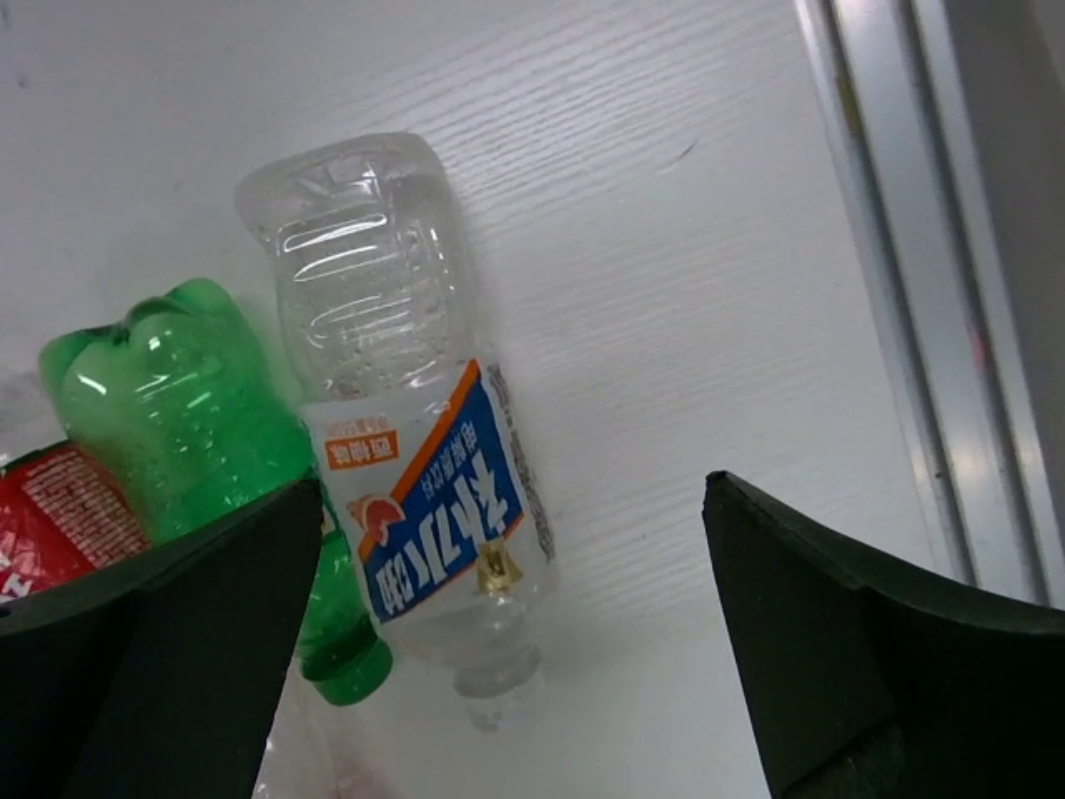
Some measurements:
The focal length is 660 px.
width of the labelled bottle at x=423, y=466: 2.3 inches
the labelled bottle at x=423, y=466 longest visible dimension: 7.3 inches
